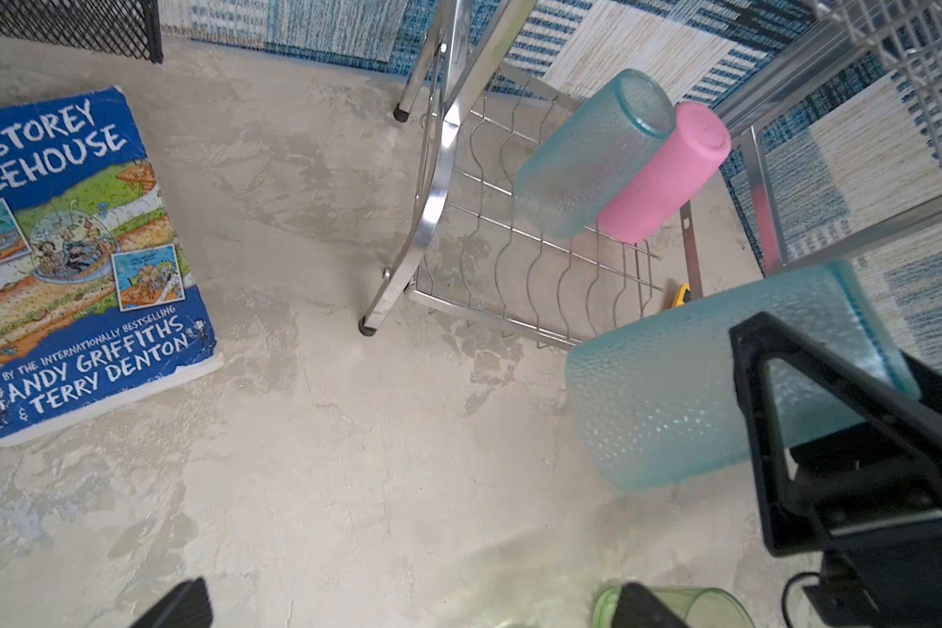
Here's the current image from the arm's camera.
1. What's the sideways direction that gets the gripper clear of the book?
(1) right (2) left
1
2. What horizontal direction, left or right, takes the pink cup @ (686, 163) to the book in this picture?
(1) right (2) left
2
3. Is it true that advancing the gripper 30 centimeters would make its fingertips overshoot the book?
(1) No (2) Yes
2
